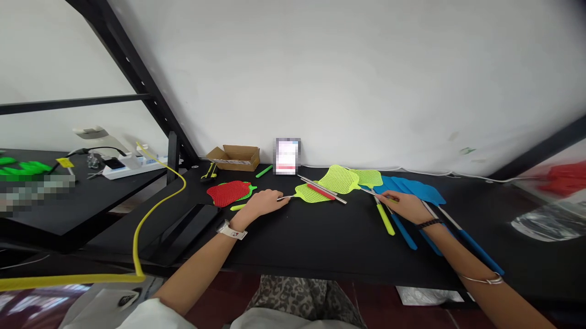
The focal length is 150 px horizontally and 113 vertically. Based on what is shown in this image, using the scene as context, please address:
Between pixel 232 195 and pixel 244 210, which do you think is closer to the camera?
pixel 244 210

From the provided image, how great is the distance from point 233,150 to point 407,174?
2.256ft

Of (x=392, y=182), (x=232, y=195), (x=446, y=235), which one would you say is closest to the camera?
(x=446, y=235)

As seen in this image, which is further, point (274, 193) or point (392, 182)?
point (392, 182)

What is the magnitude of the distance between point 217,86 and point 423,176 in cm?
81.4

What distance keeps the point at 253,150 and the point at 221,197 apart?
24.6 cm

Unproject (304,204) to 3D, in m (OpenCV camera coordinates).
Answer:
(0.023, 0.144, 0.396)

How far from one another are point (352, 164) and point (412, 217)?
295 mm

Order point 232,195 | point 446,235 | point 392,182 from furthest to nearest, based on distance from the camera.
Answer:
point 392,182 > point 232,195 > point 446,235

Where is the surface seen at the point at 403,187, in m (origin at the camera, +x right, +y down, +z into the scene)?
(0.333, 0.094, 0.450)

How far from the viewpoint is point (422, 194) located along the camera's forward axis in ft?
1.422

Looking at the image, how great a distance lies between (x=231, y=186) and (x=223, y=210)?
0.099 m

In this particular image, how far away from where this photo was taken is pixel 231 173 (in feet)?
1.702

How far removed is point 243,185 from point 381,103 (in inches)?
20.60

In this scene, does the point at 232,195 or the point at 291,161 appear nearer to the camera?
the point at 232,195

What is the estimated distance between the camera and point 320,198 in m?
0.398

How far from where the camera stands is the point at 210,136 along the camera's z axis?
517mm

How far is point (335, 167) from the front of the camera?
1.501 ft

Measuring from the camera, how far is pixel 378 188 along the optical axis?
44.8cm

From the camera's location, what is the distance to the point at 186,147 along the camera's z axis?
52.4 cm

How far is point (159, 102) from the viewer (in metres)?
0.407

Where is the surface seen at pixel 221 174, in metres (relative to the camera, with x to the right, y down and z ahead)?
(-0.264, 0.046, 0.514)

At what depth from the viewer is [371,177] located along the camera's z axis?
1.616 feet
